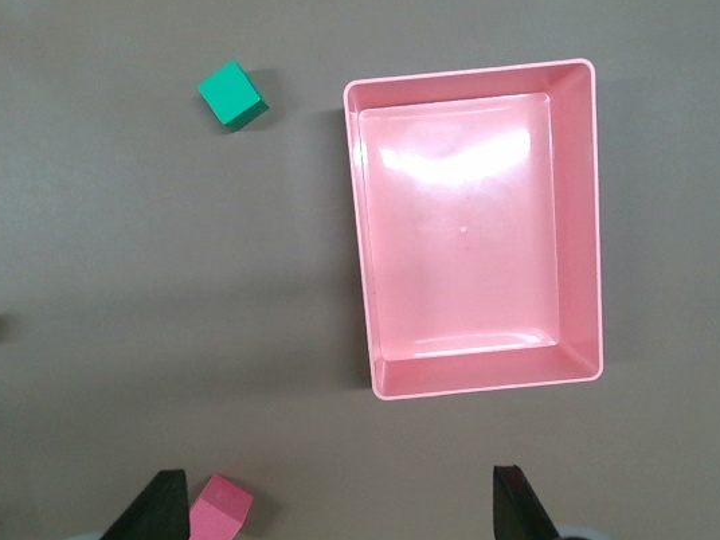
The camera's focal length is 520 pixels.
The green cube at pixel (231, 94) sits 55.0 cm from the camera.
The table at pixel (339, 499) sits 66.0 cm from the camera.
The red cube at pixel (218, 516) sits 60.5 cm from the camera.
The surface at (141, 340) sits 64.0 cm from the camera.
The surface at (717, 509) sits 64.4 cm from the camera.
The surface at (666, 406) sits 62.8 cm from the camera.
